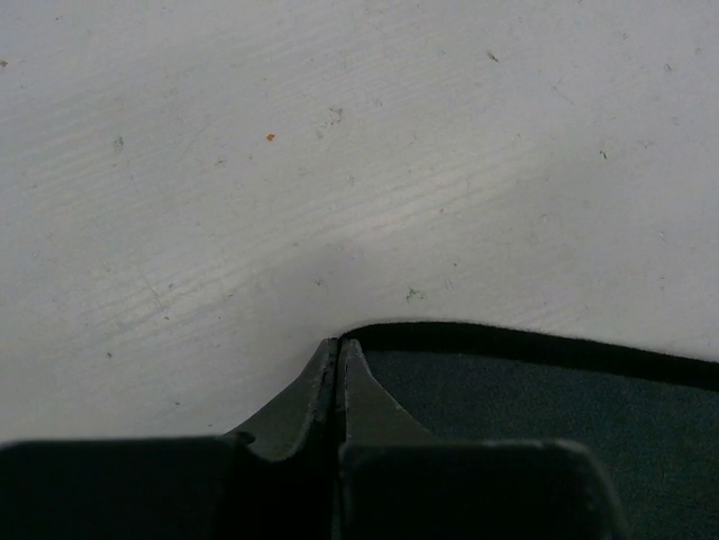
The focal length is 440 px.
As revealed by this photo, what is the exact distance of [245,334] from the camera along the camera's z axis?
0.15 m

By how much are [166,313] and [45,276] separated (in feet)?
0.14

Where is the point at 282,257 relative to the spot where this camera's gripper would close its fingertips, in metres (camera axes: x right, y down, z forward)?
(-0.021, -0.030, 0.002)

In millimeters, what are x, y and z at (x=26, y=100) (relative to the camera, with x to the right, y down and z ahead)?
(-114, -58, 145)

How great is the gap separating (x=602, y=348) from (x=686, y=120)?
8.9 centimetres

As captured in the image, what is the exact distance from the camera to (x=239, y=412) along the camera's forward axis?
0.15 meters

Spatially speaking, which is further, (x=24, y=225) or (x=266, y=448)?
(x=24, y=225)

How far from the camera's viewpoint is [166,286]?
0.485 ft

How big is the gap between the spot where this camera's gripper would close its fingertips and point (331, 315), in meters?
0.01

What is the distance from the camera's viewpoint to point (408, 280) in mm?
153

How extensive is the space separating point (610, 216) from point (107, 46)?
185mm

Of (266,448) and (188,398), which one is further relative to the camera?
(188,398)

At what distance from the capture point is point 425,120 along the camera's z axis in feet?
0.50

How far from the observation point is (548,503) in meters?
0.03

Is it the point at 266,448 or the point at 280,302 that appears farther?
the point at 280,302

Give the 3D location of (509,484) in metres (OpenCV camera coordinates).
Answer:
(0.010, 0.015, 0.031)

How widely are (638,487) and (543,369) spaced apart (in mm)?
56

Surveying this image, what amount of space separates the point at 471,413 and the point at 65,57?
184 millimetres

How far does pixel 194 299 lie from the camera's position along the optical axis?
0.487ft

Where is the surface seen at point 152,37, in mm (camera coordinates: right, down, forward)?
(-73, -80, 147)

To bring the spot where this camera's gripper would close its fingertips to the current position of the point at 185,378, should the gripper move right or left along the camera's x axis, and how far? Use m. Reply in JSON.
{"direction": "left", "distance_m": 0.053}

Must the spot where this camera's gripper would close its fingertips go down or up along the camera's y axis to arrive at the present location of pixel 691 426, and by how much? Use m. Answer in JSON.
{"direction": "down", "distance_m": 0.032}

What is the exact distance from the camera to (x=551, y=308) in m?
0.16

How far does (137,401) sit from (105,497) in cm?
13.4

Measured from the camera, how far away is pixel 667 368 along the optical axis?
0.16 metres
